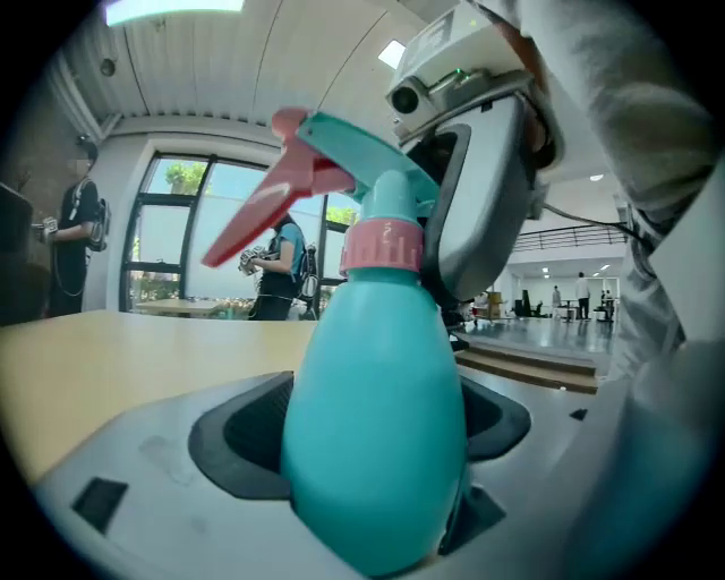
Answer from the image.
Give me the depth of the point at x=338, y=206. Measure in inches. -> The point at x=338, y=206 sits about 94.0 inches away.
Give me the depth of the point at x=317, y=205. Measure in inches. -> The point at x=317, y=205 sits about 88.3 inches away.
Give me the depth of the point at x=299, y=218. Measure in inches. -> The point at x=299, y=218 sits about 83.5 inches away.
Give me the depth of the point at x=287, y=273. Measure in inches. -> The point at x=287, y=273 sits about 42.0 inches away.
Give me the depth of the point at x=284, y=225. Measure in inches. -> The point at x=284, y=225 sits about 42.4 inches away.
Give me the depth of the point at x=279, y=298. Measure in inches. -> The point at x=279, y=298 sits about 41.6 inches away.
